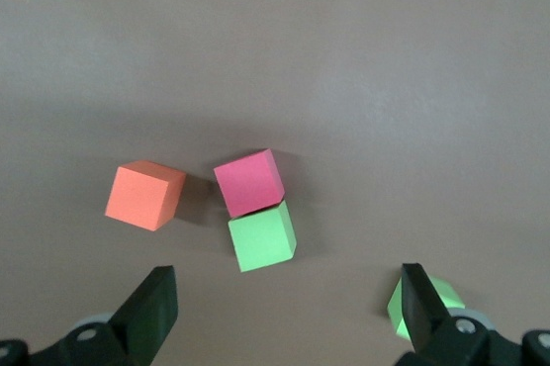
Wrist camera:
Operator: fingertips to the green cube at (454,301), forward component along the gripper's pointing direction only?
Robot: 248 mm more.
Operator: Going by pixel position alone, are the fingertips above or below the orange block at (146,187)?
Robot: In the photo, the fingertips are below the orange block at (146,187).
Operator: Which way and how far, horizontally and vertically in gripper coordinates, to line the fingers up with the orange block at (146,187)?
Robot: Shift 174 mm left and 34 mm down.
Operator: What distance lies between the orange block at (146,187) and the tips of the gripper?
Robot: Roughly 314 mm.
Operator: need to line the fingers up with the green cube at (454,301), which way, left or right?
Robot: The answer is right.
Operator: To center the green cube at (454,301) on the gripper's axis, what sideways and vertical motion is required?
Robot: The gripper should go 171 mm right and 164 mm down.
